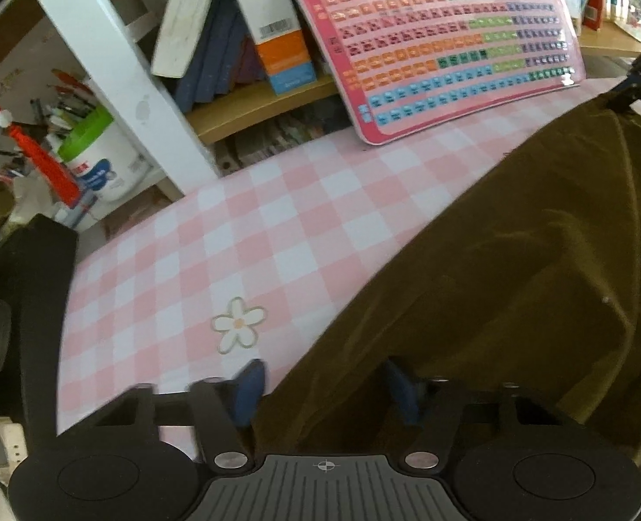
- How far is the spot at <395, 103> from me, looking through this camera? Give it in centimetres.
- approx. 24 cm
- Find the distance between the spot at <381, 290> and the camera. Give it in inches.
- approx. 6 in
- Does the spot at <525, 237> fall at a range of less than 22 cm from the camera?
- yes
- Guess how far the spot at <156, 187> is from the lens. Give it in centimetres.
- approx. 34 cm
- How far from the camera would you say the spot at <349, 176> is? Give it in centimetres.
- approx. 25 cm
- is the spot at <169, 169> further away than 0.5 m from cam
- no
